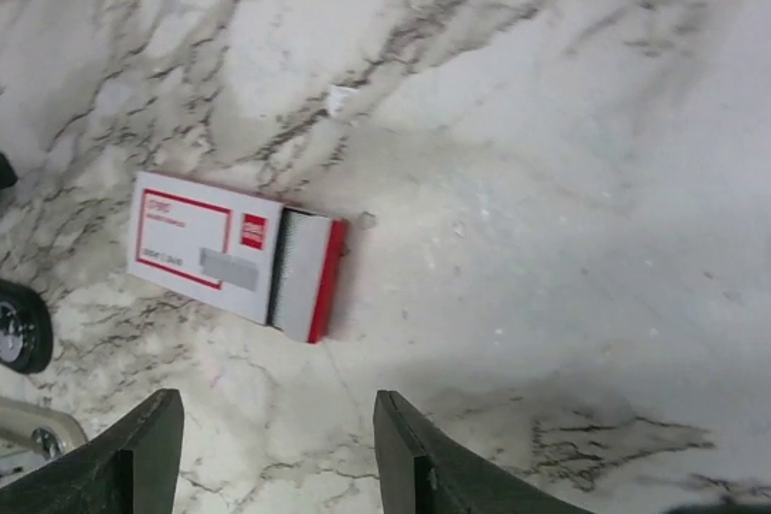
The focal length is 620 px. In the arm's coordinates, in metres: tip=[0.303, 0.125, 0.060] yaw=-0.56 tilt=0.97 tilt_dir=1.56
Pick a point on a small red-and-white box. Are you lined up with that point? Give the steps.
Small red-and-white box: pixel (243, 252)
Where the gripper would land, going straight down: (377, 377)
Gap right in the image ≈ -0.041 m
Gap up in the image ≈ 0.038 m
Image right, in the arm's axes = (cos(yaw), sin(yaw)) = (cos(-0.56), sin(-0.56)) = (0.847, -0.531)
Image up, in the arm's axes = (-sin(yaw), cos(yaw)) = (0.531, 0.847)
Move = gap right · image right + gap up · image up = -0.041 · (0.847, -0.531) + 0.038 · (0.531, 0.847) = (-0.015, 0.054) m
Goal = tip + move = (0.303, 0.125) + (-0.015, 0.054) = (0.288, 0.179) m
Length of the move = √((-0.015)² + 0.054²) = 0.056 m
Lined up (within 0.02 m)? 0.056 ≥ 0.02, so no
